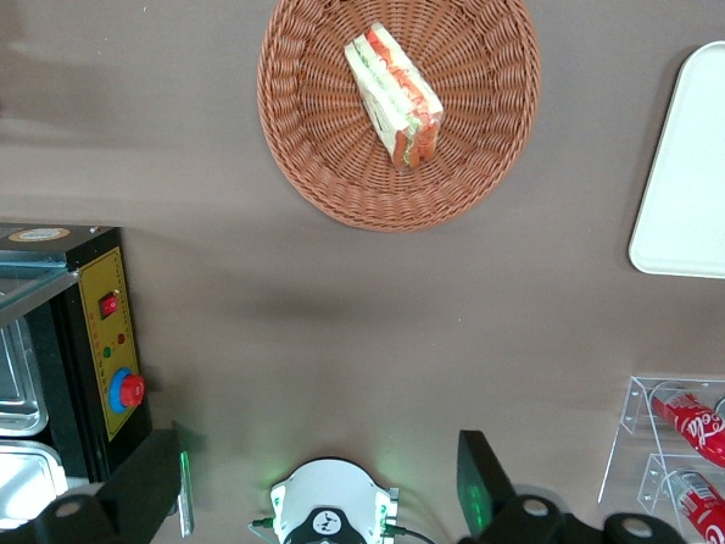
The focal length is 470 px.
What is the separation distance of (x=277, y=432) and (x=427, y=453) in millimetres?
230

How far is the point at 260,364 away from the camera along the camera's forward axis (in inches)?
26.15

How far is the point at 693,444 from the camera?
23.22 inches

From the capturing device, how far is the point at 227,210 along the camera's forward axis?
1.942 feet

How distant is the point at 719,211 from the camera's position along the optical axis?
1.910 feet

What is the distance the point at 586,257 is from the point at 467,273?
0.153 metres

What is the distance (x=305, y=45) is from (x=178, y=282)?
334 mm

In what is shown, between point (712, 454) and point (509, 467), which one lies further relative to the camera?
point (509, 467)

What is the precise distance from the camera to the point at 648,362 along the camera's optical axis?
656mm

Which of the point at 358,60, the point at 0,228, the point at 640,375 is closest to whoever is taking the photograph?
the point at 358,60

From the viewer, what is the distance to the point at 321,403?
2.249ft

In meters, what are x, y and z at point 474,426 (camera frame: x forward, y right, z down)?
(0.695, 0.166, 0.229)

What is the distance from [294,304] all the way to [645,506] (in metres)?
0.641

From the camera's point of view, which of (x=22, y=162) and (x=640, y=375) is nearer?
(x=22, y=162)

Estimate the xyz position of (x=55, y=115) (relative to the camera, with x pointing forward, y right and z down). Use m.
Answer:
(0.556, -0.362, -0.185)

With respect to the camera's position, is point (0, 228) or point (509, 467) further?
point (509, 467)

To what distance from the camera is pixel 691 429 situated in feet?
1.939

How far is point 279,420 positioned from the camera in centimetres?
69.6

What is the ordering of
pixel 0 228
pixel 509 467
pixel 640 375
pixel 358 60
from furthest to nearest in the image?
pixel 509 467 → pixel 640 375 → pixel 0 228 → pixel 358 60

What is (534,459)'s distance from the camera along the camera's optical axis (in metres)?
0.714

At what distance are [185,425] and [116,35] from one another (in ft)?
1.715

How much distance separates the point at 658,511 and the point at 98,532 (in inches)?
34.59

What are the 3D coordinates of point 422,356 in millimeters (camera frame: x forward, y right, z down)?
(658, 83, 118)
